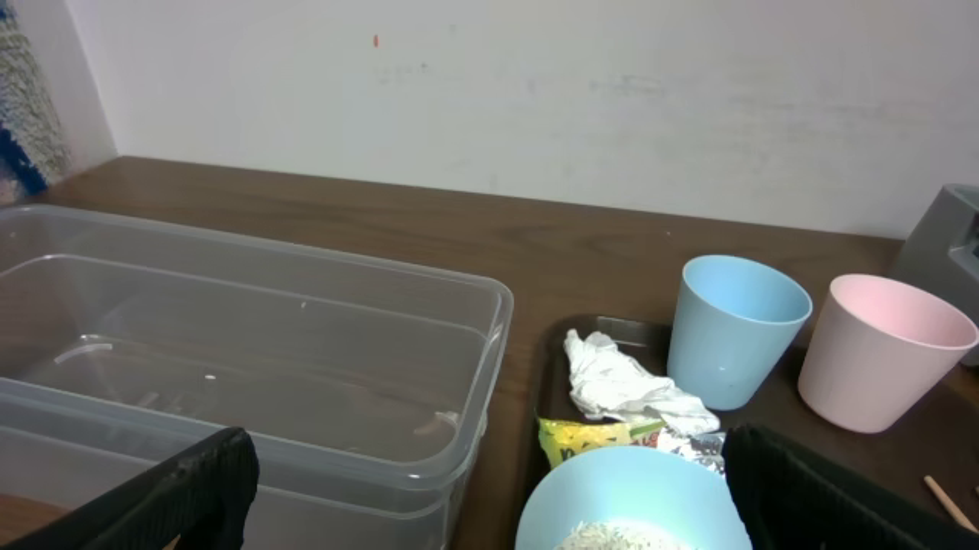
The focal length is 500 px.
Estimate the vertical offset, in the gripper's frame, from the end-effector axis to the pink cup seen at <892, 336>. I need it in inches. down by 3.0
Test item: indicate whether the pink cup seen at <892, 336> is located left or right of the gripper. right
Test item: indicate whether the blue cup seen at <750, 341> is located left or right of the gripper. right
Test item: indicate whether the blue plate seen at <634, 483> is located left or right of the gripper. right
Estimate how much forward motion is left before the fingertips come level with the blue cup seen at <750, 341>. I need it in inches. 6.6
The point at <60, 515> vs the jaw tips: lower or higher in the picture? Lower
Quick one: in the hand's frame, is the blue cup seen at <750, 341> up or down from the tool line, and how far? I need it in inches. down by 3.4
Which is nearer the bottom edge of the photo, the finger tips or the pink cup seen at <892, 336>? The finger tips
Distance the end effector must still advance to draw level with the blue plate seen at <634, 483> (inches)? 3.9
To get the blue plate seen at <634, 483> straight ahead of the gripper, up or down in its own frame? down
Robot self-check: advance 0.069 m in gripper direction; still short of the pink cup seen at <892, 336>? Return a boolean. True
